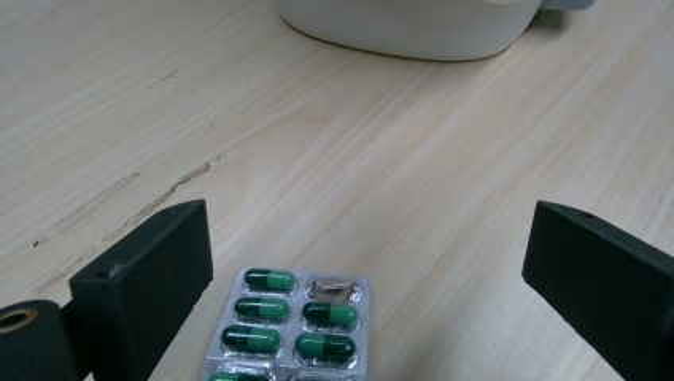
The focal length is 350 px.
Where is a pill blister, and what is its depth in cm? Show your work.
Pixel: (293, 326)
Edges: (218, 324), (367, 324)
Span in the image = 367 - 218 = 149 px
Real span ~ 5.7 cm
Depth = focal length * real span / span in the image = 350 * 5.7 / 149 = 13.4 cm
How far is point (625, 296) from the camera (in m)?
0.064
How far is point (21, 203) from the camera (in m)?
0.175
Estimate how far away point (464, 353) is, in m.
0.131
